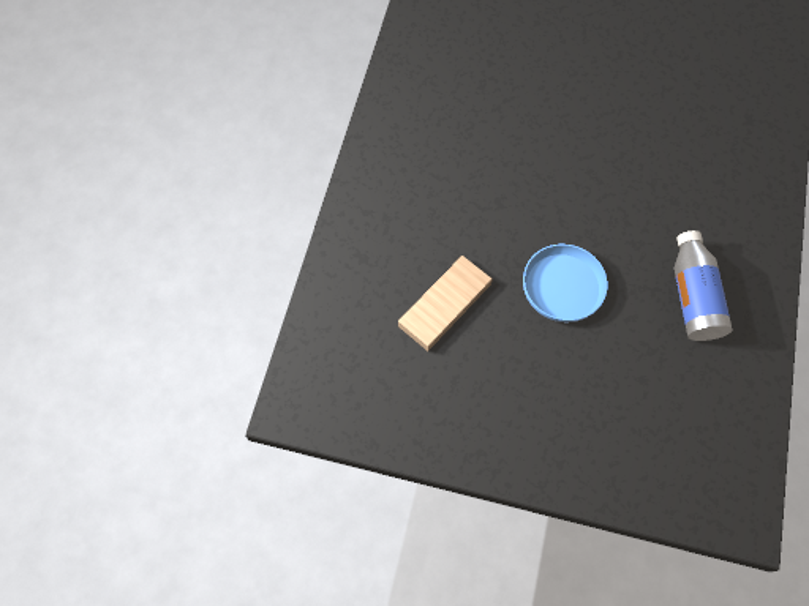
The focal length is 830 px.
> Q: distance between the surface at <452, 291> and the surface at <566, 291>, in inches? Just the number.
5.9
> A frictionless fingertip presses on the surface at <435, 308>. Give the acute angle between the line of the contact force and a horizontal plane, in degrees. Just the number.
90
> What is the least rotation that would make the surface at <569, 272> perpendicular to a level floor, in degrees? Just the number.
90
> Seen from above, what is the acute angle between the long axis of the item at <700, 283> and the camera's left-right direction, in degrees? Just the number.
87
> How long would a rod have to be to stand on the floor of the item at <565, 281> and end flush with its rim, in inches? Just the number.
0.7
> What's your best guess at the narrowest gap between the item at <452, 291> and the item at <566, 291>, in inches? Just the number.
1.5
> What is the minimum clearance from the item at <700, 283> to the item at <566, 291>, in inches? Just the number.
3.5
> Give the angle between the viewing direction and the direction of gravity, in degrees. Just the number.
23
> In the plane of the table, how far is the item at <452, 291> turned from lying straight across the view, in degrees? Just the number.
48
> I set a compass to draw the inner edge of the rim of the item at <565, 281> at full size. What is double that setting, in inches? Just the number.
4.1
